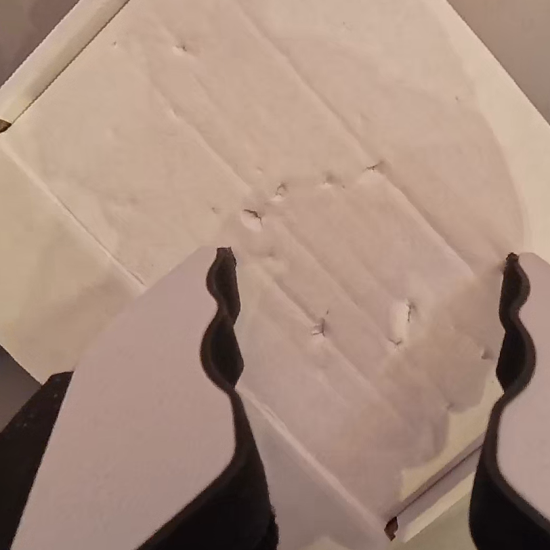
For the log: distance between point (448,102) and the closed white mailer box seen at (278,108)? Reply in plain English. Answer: Just about 4.2 centimetres.
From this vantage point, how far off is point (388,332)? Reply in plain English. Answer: I'd estimate 14.1 centimetres.
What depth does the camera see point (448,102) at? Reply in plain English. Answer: 13.2 centimetres or so.
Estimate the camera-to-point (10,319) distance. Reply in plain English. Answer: Its depth is about 17.0 centimetres.
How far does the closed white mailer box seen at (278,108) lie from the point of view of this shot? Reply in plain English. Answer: It's about 14.0 centimetres away.
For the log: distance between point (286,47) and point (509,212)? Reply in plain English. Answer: Roughly 6.9 centimetres.
